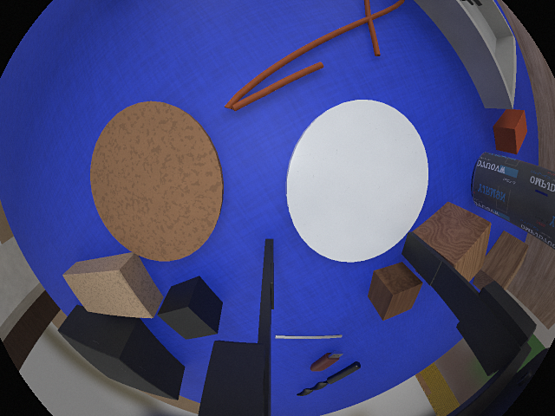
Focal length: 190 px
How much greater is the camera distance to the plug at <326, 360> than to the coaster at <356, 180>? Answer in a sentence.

It's 0.056 m farther away.

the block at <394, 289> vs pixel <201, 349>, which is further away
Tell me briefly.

Probably pixel <201, 349>.

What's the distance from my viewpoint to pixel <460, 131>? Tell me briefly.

Looks like 0.090 m.

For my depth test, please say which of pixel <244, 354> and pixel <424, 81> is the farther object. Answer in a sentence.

That's pixel <424, 81>.

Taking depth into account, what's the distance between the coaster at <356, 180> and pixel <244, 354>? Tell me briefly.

Close to 0.089 m.

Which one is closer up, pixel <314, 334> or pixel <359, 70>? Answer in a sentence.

Pixel <359, 70> is closest.

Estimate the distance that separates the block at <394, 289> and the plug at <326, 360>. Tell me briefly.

~0.120 m

